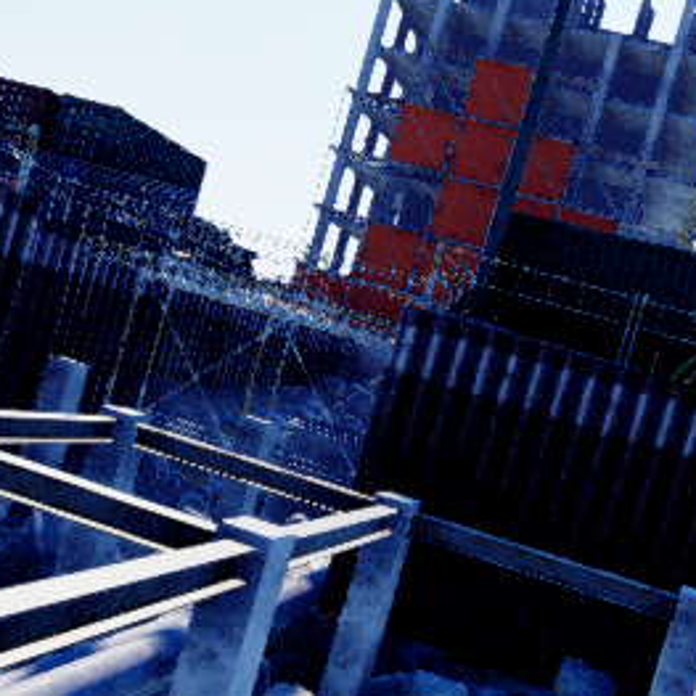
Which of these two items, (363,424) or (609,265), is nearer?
(609,265)

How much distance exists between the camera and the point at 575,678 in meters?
13.6

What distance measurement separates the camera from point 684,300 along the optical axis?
15.6 metres

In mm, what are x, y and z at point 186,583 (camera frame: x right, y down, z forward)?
(-1388, 2131, 7817)

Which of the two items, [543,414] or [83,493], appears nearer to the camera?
[83,493]

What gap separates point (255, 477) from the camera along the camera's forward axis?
47.5ft

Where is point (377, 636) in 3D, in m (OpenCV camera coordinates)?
(0.49, 4.68, 13.45)

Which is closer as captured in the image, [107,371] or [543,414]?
[543,414]

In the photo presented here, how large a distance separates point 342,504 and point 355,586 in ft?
4.43

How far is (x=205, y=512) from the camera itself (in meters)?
27.3

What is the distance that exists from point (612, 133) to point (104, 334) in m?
42.3

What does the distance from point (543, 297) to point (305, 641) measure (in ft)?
26.8

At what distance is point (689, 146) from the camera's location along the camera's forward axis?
57.2 meters

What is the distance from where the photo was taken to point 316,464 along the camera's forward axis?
24859mm

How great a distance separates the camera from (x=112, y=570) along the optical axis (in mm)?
6896

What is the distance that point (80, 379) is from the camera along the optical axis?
2194 cm

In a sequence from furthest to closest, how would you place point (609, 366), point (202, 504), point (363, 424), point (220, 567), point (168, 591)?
1. point (363, 424)
2. point (202, 504)
3. point (609, 366)
4. point (220, 567)
5. point (168, 591)

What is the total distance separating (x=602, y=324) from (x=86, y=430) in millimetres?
9444

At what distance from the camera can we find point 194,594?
791 centimetres

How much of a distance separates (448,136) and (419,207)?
761cm

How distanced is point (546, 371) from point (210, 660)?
28.5ft

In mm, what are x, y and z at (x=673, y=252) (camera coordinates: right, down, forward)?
(6334, -1859, 15848)

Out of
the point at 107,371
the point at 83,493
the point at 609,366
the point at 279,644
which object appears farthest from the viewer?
the point at 107,371
